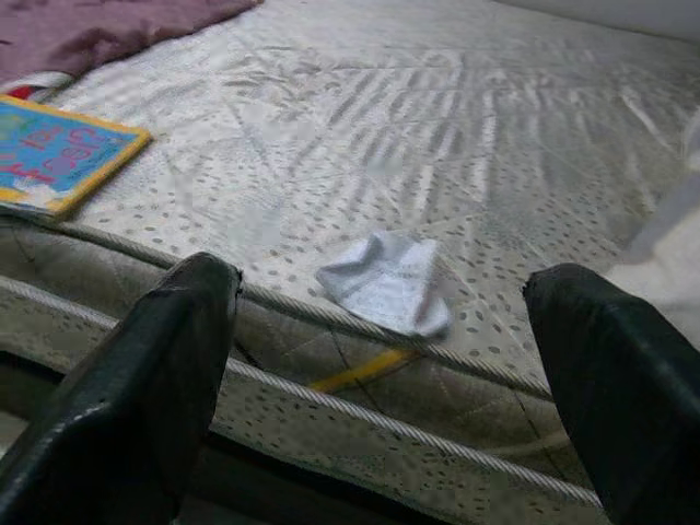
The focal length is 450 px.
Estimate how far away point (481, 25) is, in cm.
109.1
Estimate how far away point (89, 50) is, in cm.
60.6
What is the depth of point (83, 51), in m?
0.599
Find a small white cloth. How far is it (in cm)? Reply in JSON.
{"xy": [385, 281], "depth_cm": 35.8}
